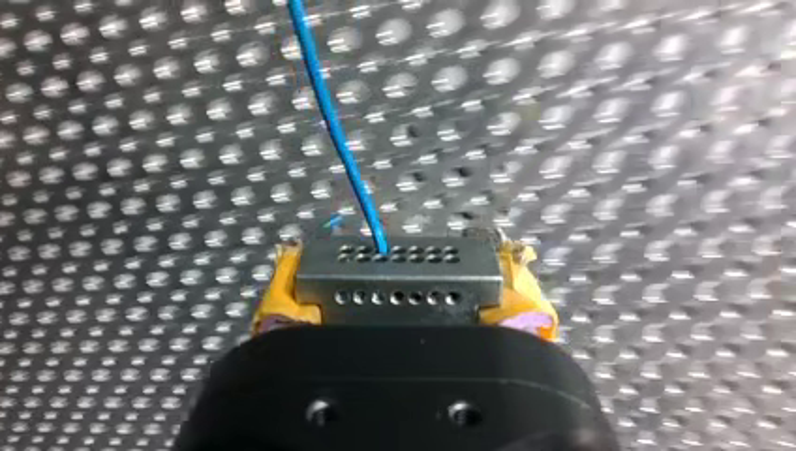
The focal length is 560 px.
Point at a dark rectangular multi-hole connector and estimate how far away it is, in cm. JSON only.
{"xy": [427, 284], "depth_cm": 11.6}
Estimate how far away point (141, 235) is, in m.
0.284
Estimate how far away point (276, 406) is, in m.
0.075
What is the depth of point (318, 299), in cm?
11.9
